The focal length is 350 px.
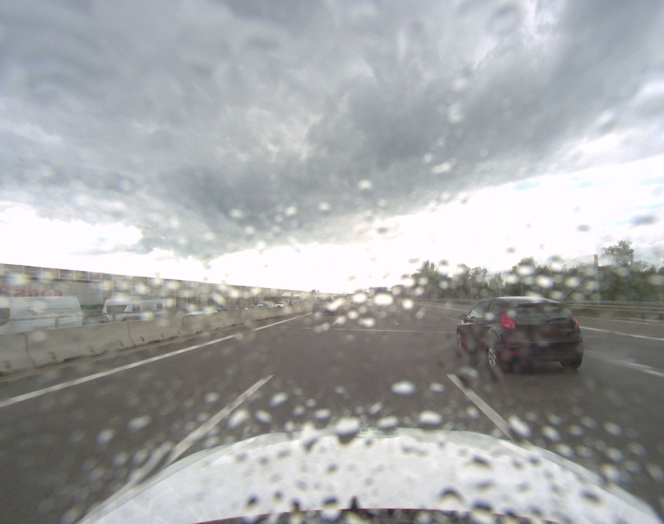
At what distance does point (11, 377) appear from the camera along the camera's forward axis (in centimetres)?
752

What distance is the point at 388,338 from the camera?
12489 millimetres

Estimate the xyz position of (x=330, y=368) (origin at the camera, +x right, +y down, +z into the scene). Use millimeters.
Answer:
(-9, 2220, 7304)

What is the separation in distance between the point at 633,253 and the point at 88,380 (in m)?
66.4

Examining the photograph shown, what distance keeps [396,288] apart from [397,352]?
66946 mm

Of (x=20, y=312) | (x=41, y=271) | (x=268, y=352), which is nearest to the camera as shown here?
(x=268, y=352)

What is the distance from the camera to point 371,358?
8.48 m

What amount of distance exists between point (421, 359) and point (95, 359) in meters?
8.36

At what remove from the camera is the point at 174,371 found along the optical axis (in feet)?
25.6

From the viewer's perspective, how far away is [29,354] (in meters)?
8.22

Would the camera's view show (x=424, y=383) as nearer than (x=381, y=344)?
Yes

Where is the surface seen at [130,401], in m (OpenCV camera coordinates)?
(-3.06, 2.13, 5.57)

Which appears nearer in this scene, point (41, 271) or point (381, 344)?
point (381, 344)

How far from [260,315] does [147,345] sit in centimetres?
1277

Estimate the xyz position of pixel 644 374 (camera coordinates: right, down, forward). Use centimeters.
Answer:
(563, 198, 572)

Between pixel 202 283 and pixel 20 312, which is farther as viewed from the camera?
pixel 202 283

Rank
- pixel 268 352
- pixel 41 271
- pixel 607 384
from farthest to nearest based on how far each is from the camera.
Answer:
1. pixel 41 271
2. pixel 268 352
3. pixel 607 384

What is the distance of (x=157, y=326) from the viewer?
1294cm

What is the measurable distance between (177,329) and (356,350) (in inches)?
312

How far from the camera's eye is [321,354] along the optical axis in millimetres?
9353

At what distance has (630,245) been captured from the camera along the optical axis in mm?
50742

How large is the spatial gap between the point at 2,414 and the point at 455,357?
8092mm

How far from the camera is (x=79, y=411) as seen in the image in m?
5.17
